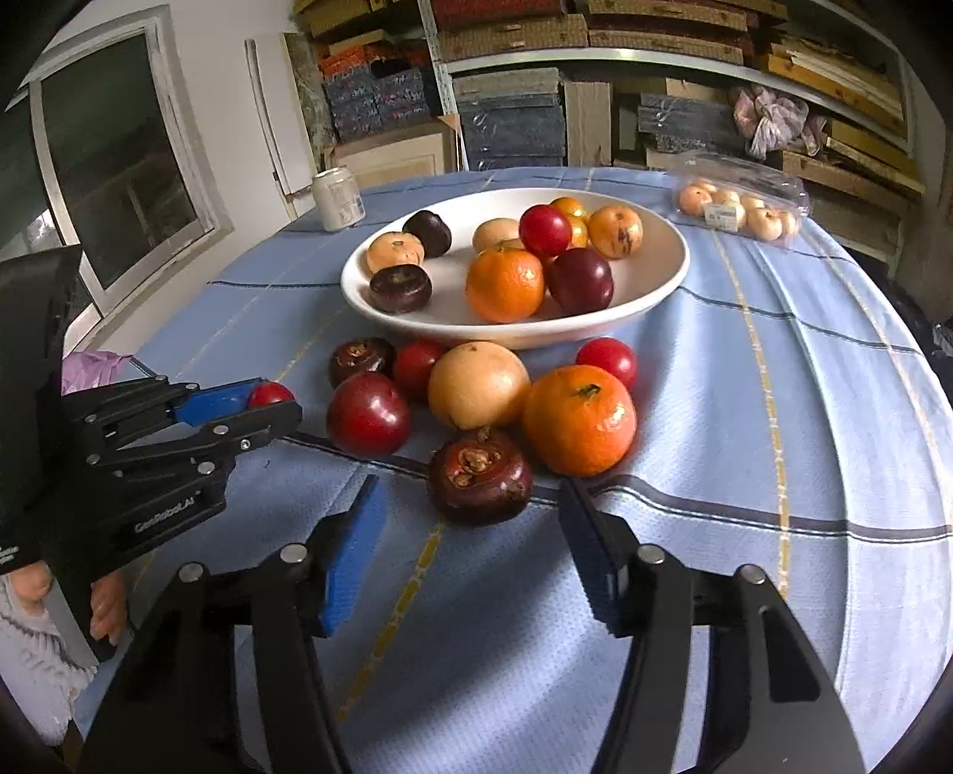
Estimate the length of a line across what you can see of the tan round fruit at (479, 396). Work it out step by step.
True span ≈ 3.8 cm
Edge pixels: (479, 342), (479, 427)
Span in pixels = 427 - 342 = 85 px
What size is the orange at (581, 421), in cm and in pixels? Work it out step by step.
True span ≈ 4.5 cm
Edge pixels: (547, 373), (613, 465)
Span in pixels = √((613 - 547)² + (465 - 373)²) = 113 px
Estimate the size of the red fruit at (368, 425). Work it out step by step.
True span ≈ 3.8 cm
Edge pixels: (368, 372), (368, 456)
Span in pixels = 456 - 372 = 84 px
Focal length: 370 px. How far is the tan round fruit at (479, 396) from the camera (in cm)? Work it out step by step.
Depth = focal length · true span / span in pixels = 370 · 3.8 / 85 = 16.5 cm
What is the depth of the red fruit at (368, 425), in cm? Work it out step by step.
Depth = focal length · true span / span in pixels = 370 · 3.8 / 84 = 16.7 cm
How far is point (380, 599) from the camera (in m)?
0.124
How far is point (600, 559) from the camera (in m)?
0.077
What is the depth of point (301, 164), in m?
1.265
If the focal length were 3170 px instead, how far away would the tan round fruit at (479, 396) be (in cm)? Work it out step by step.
Depth = focal length · true span / span in pixels = 3170 · 3.8 / 85 = 141.7 cm
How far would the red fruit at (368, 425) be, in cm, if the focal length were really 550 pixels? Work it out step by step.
Depth = focal length · true span / span in pixels = 550 · 3.8 / 84 = 24.9 cm
